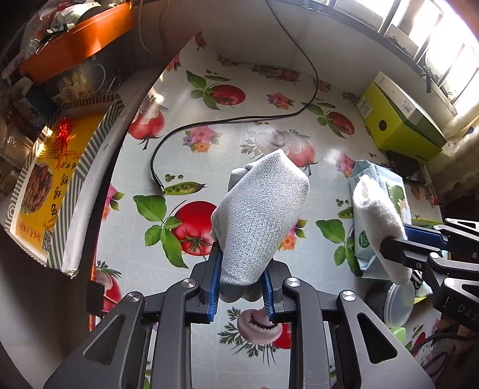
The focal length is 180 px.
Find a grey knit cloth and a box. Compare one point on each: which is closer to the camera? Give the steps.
Grey knit cloth: pixel (262, 206), depth ≈ 8.5 cm
Box: pixel (386, 129), depth ≈ 28.0 cm
Compare the depths: 8.5 < 28.0
Answer: grey knit cloth
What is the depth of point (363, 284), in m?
0.207
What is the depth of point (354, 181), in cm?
24.3
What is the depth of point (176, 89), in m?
0.269
